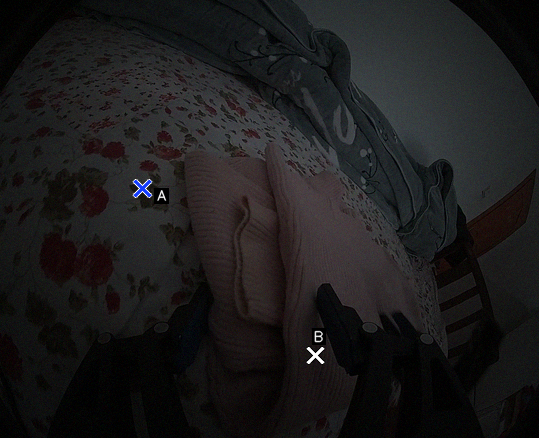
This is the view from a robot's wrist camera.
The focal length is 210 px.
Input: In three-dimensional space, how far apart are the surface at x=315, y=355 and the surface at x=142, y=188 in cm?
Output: 13.2 centimetres
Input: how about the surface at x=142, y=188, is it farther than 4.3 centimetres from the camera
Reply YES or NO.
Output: YES
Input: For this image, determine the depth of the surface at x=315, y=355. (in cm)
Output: 8.7 centimetres
